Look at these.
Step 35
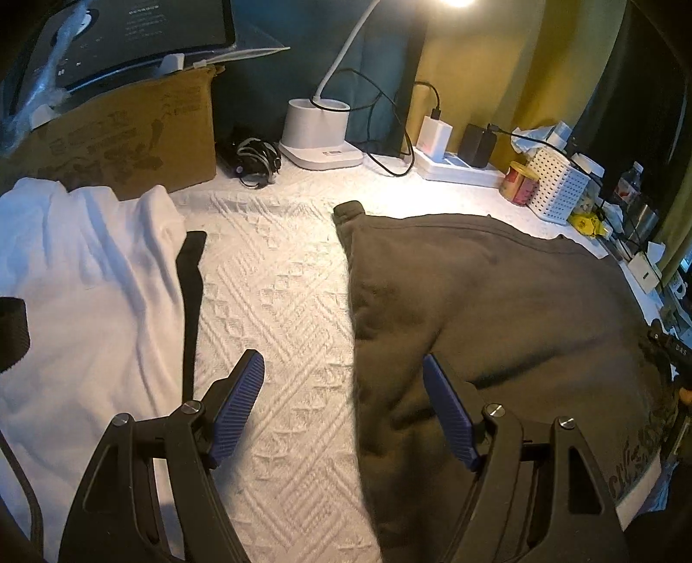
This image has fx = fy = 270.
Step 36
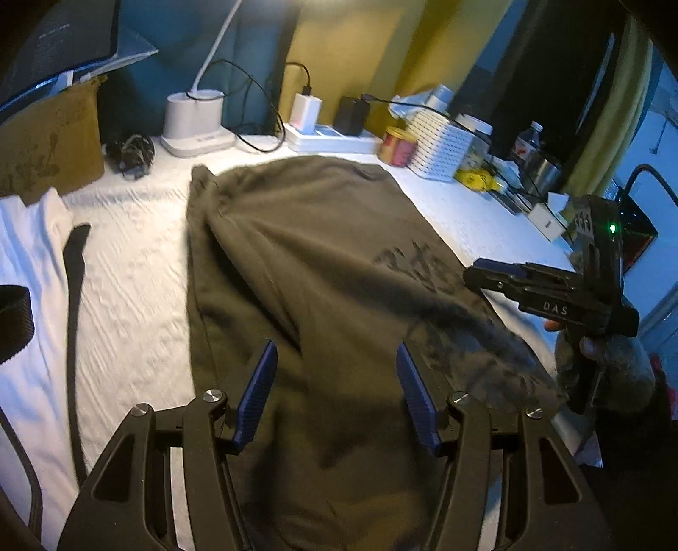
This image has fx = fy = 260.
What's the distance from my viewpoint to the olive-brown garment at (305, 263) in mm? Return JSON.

{"answer_mm": 187}

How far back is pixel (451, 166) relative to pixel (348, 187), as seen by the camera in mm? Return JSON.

{"answer_mm": 148}

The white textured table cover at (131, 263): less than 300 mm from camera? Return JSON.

{"answer": true}

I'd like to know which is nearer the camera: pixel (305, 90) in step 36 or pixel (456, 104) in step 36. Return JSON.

{"answer": "pixel (305, 90) in step 36"}

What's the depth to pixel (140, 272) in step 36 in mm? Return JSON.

{"answer_mm": 155}

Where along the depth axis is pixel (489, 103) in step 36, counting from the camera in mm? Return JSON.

{"answer_mm": 625}

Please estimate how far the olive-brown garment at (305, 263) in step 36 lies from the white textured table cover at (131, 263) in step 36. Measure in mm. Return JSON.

{"answer_mm": 141}

